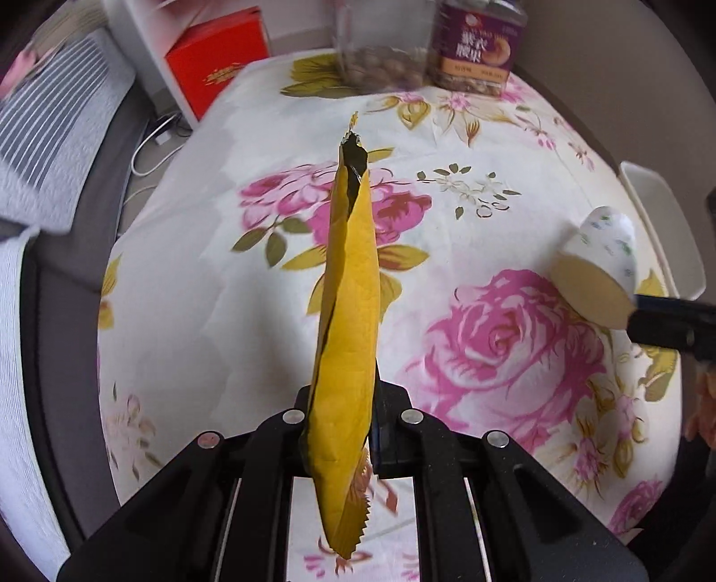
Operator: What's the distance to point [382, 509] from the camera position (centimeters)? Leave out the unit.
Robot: 13.7
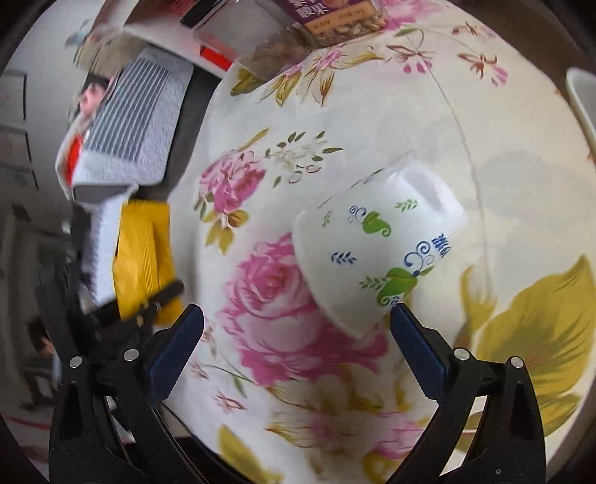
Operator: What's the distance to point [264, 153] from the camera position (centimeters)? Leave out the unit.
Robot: 23.5
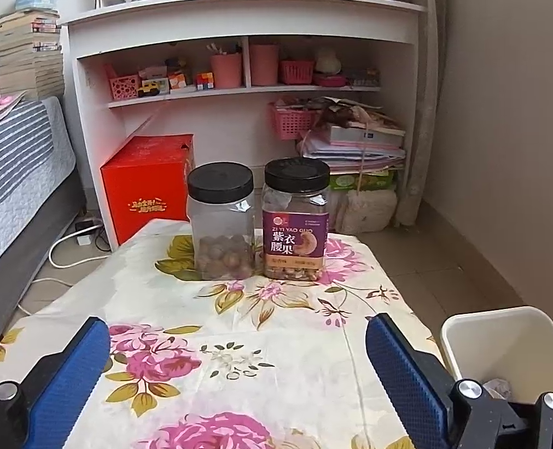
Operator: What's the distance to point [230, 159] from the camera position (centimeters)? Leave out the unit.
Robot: 136.6
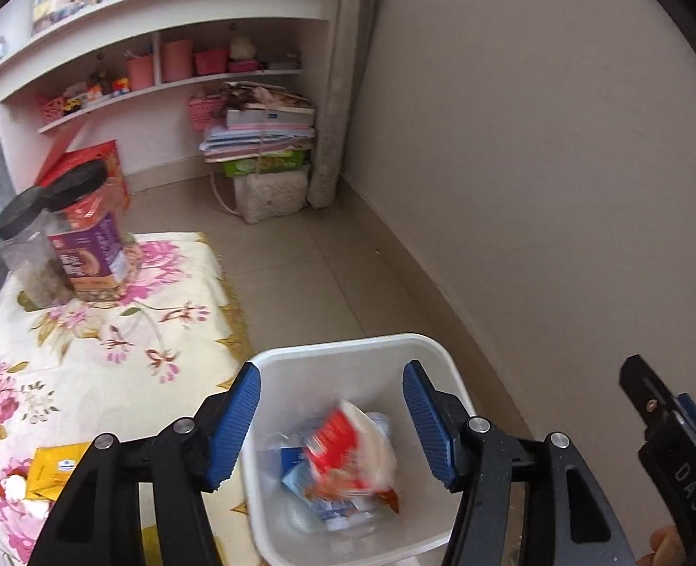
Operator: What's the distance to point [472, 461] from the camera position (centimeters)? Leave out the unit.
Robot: 6.3
